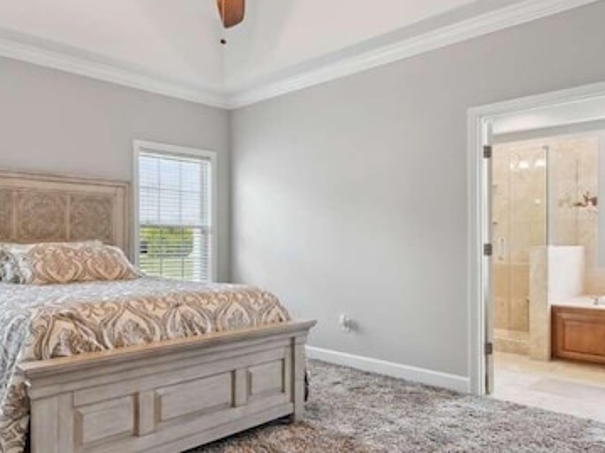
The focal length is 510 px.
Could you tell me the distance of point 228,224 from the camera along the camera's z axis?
557 centimetres

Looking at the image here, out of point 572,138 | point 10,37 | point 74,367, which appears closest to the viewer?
point 74,367

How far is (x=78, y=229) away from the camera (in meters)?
4.17

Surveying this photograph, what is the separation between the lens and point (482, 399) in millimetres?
3690

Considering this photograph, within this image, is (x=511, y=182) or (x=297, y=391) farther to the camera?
(x=511, y=182)

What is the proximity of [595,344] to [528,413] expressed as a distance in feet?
6.66

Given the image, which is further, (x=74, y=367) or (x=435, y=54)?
(x=435, y=54)

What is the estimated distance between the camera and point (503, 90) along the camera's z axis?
3.75m

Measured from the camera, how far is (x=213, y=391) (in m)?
2.58

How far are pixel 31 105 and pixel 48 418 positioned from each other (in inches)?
117

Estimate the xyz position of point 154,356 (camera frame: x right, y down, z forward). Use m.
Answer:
(-0.69, 0.60, 2.26)

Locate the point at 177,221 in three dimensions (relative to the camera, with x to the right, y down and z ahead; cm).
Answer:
(-130, -5, 513)

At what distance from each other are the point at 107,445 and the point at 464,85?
3.36 metres

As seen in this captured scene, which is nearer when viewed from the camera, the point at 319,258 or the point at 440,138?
the point at 440,138

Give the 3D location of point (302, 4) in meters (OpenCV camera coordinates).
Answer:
(-0.02, -1.75, 4.12)

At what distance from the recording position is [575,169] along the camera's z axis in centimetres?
608

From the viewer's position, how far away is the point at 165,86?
4.94 meters

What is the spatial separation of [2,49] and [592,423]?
4896 mm

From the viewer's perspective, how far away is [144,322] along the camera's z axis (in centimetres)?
234

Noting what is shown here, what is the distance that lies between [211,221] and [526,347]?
3.52 m

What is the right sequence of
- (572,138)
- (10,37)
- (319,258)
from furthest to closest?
(572,138)
(319,258)
(10,37)

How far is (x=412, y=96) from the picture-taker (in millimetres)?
4189

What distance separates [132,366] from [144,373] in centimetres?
8
